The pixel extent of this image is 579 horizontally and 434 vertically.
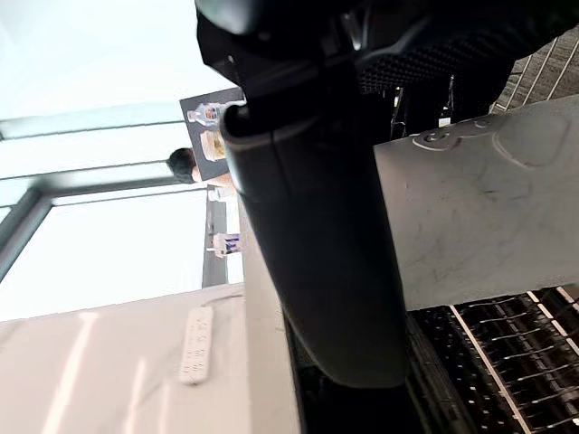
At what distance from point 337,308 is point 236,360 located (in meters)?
0.80

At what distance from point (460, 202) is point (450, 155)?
0.054 feet

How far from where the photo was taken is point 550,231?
8.9cm

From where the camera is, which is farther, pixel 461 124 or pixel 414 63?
pixel 461 124

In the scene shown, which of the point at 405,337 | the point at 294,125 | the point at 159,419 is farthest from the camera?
the point at 159,419

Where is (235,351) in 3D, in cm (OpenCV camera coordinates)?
(-16.9, 36.8, 76.7)

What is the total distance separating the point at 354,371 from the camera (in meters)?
0.08

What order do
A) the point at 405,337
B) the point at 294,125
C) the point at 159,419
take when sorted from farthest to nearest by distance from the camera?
the point at 159,419 > the point at 405,337 > the point at 294,125

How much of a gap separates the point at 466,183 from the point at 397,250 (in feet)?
0.10

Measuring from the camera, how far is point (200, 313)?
0.81m

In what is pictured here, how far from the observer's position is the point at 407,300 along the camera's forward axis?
3.69 inches

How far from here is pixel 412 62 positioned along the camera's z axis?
5.6cm

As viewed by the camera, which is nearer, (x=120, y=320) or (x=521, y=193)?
(x=521, y=193)

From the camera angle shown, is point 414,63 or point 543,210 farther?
point 543,210

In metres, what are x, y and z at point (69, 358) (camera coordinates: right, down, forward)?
(-0.621, 0.380, 0.741)

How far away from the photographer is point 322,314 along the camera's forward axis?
0.07 metres

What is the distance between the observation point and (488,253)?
0.301 ft

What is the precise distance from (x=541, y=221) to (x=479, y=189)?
2.2 cm

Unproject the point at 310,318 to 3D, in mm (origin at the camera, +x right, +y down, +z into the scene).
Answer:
(4, 25, 70)

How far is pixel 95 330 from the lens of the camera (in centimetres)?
80.1

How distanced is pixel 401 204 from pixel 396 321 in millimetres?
41

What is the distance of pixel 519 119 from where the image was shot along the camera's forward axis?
0.297 ft

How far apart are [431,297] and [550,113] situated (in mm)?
72
